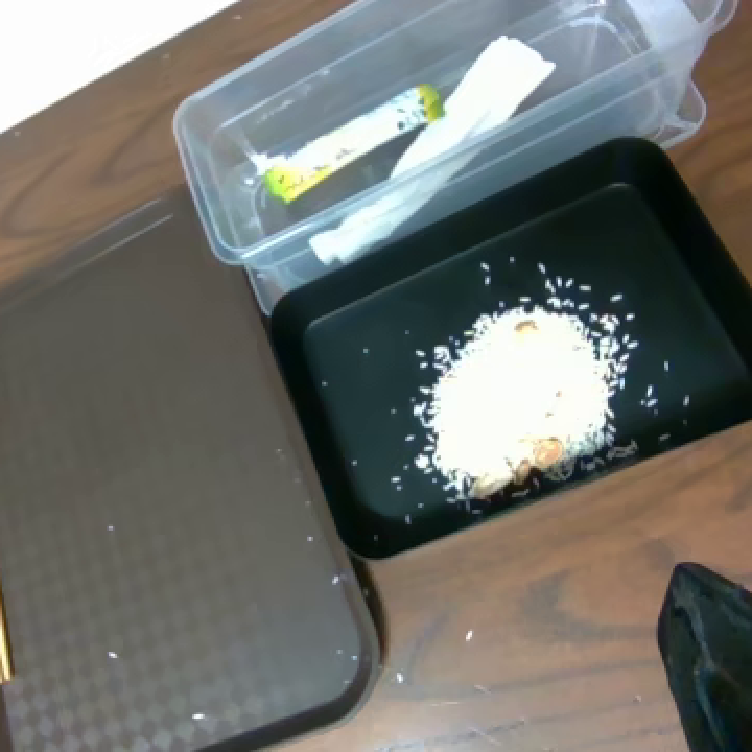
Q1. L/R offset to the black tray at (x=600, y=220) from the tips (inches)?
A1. About 7.2 inches to the right, I think.

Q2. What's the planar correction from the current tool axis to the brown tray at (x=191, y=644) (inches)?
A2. Move 3.5 inches to the left and 11.4 inches down.

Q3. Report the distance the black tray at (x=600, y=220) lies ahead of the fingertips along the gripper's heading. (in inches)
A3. Roughly 14.8 inches.

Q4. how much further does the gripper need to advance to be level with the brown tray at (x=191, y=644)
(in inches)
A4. The brown tray at (x=191, y=644) is 10.6 inches ahead.

